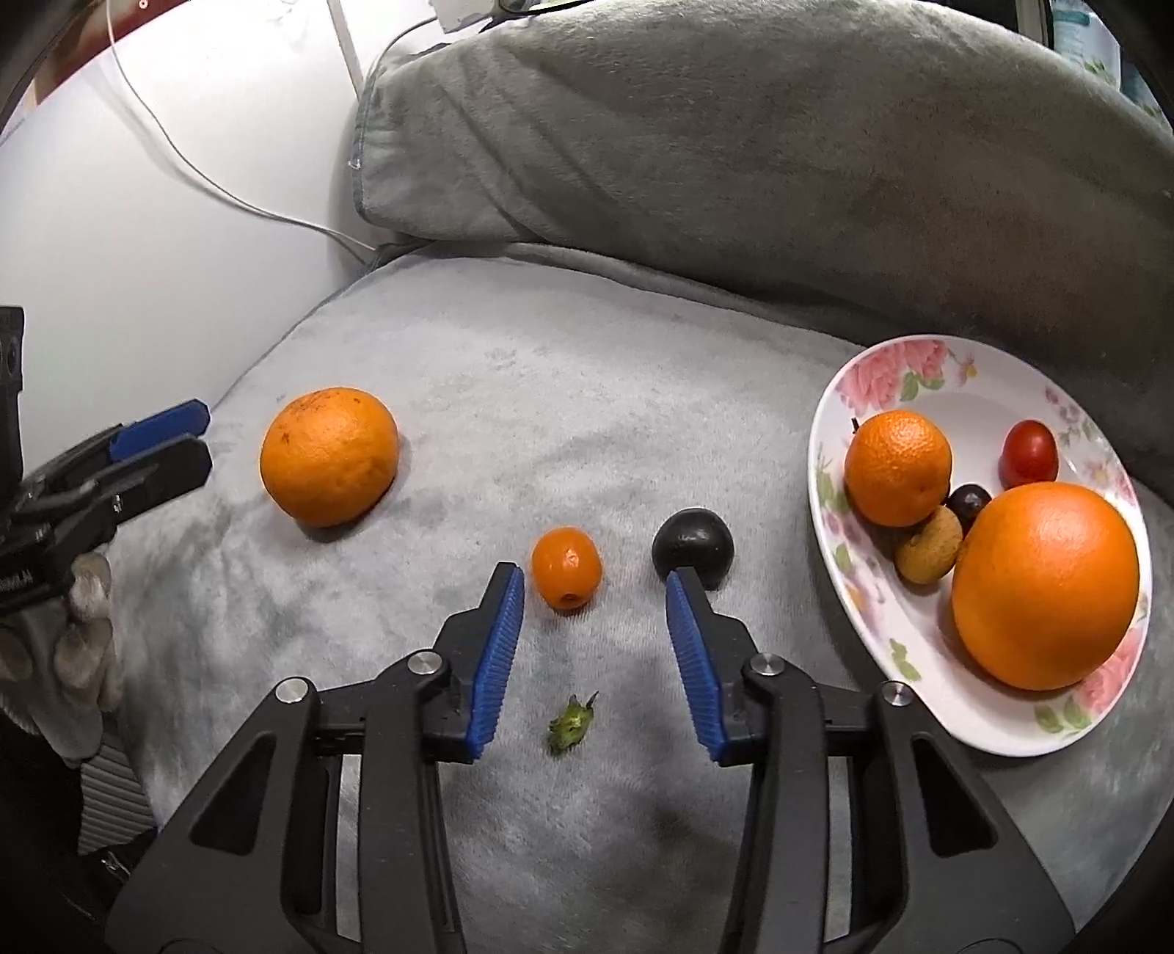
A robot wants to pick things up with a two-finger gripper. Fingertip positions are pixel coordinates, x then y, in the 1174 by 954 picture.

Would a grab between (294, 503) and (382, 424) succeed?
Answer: No

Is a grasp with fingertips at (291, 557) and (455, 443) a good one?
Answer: No

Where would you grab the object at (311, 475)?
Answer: [[272, 526], [406, 403]]

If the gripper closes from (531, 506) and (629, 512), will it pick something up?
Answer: No

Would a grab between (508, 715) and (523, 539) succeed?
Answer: No

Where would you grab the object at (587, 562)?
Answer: [[508, 578], [634, 567]]

